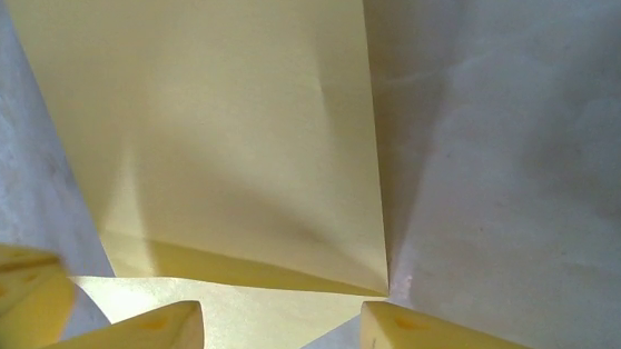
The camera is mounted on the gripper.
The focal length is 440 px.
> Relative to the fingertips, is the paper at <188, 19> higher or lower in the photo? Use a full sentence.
In the photo, the paper at <188, 19> appears higher than the fingertips.
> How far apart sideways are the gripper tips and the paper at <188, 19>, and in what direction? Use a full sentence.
Compared with the fingertips, the paper at <188, 19> sits off to the side by 2.7 centimeters to the left.
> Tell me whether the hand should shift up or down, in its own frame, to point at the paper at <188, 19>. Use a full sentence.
To aim directly at the paper at <188, 19>, the end effector must shift, in its own frame, up.
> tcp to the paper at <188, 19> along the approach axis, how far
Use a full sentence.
For the fingertips to be even with the paper at <188, 19>, the arm must advance 6.6 centimeters.
